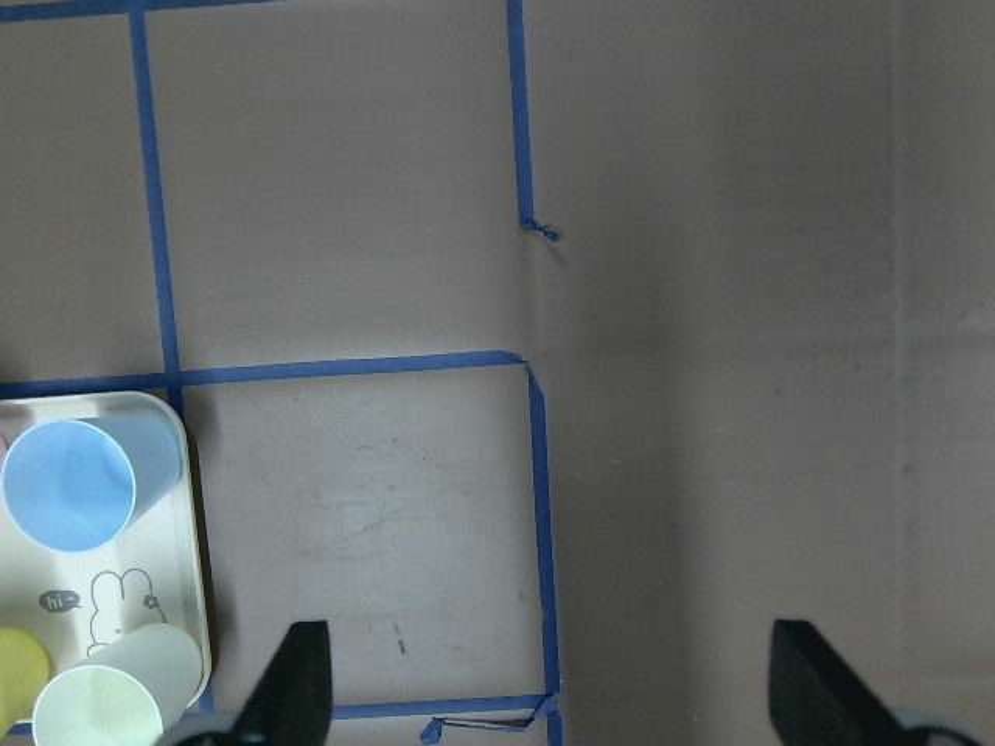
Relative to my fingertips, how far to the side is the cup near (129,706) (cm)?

left 25.3 centimeters

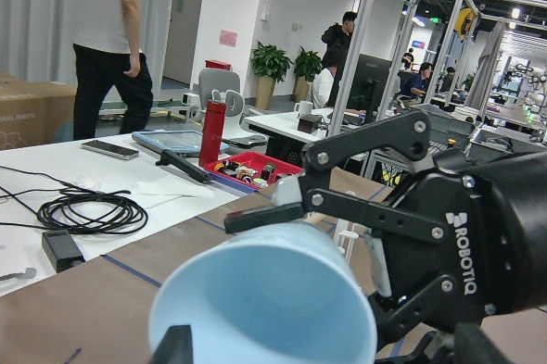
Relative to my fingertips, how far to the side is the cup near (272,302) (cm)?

left 2.3 centimeters

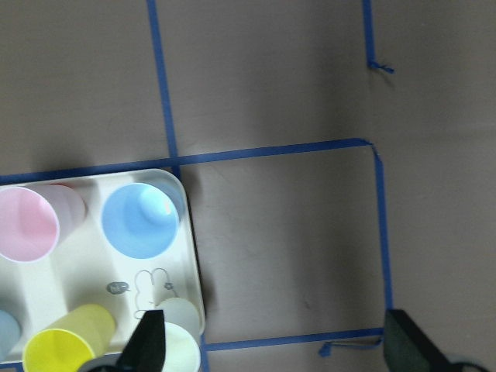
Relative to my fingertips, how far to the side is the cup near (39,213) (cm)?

left 23.0 centimeters

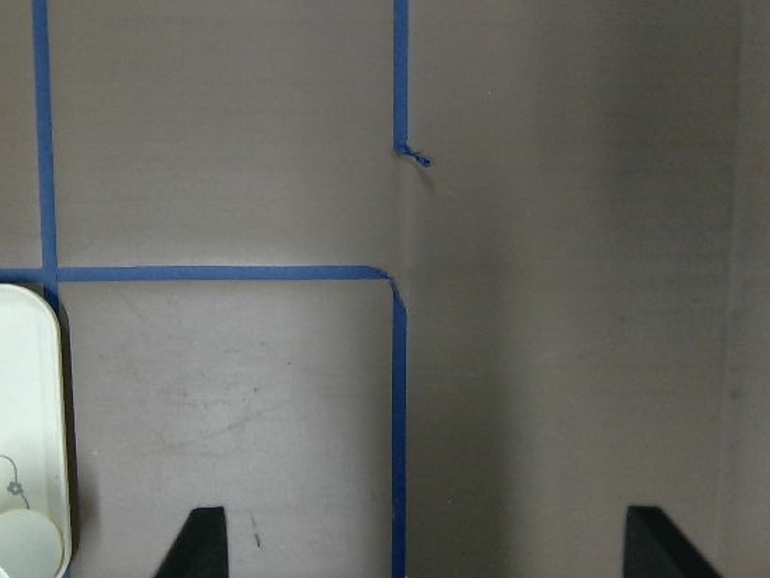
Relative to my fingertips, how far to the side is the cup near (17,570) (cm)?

left 22.8 centimeters

